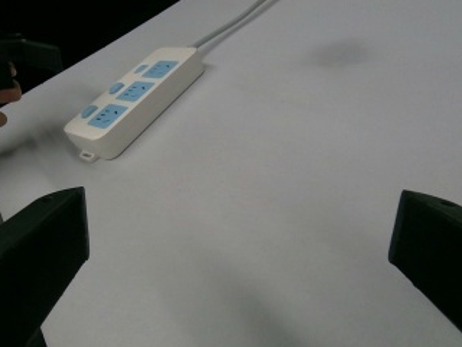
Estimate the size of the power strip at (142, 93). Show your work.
Real size ≈ 16.8 cm
Edges: (81, 149), (193, 47)
Size in pixels = √((193 - 81)² + (149 - 47)²) = 151 px
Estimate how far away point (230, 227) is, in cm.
20.7
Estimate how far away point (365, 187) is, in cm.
19.4
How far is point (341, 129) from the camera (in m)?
0.233
